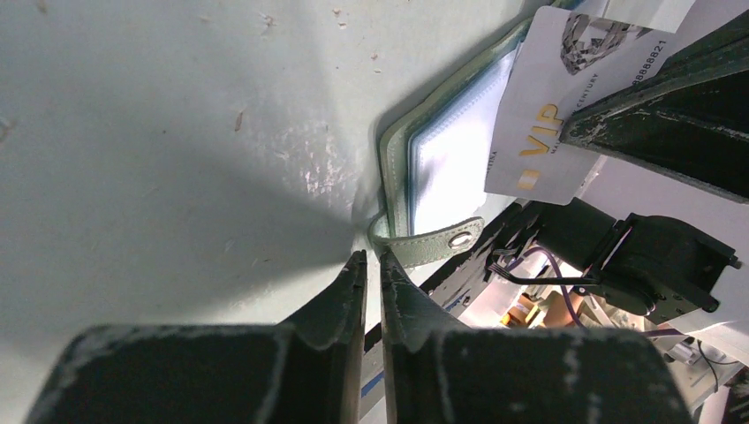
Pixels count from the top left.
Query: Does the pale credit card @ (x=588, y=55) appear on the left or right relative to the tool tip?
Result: Easy: right.
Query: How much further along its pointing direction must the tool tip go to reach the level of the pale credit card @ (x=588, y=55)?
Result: Close to 0.058 metres.
